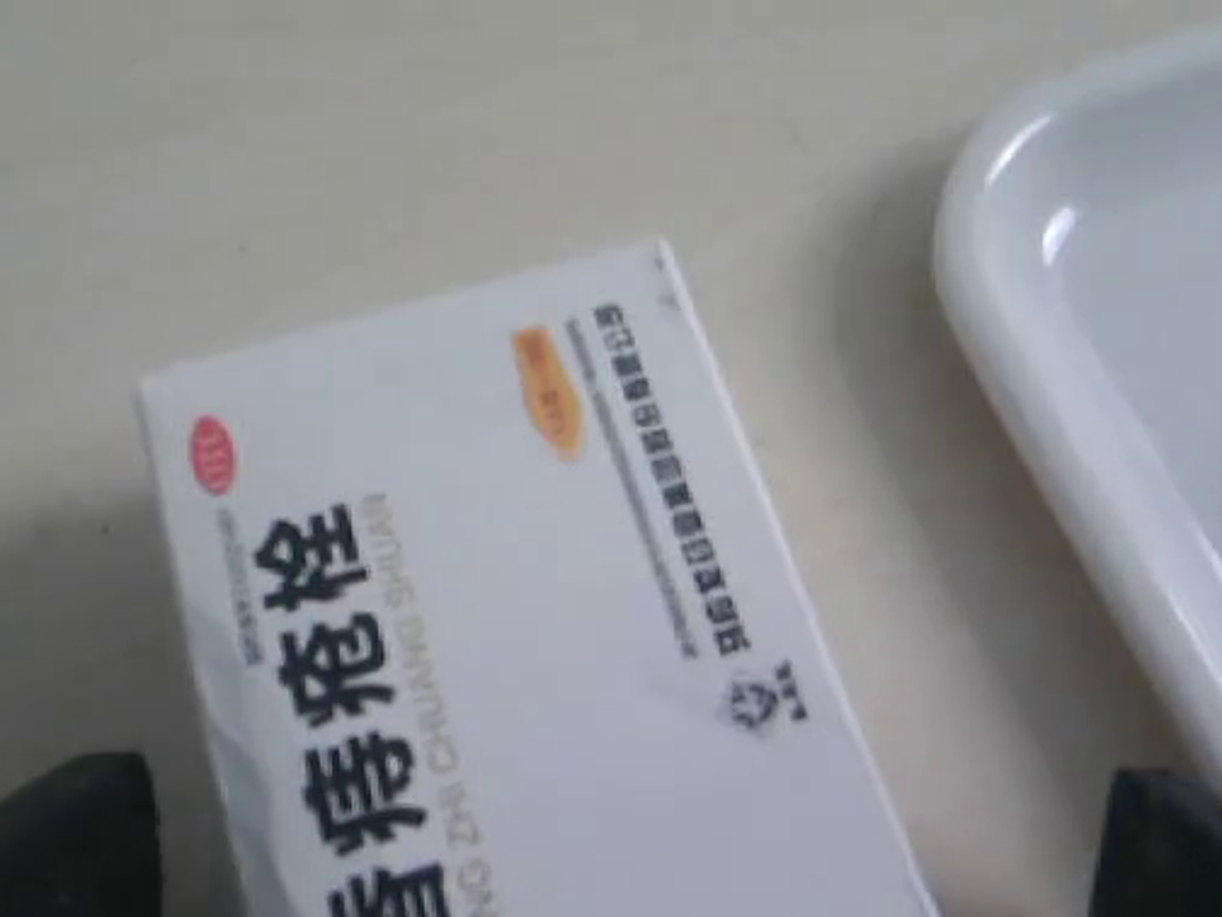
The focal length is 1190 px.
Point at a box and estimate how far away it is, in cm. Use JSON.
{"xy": [384, 510], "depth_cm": 10.4}
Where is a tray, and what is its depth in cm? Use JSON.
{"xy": [1177, 224], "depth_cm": 16.3}
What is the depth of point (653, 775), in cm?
9.7
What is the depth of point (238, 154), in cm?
16.8
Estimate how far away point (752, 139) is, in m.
0.170
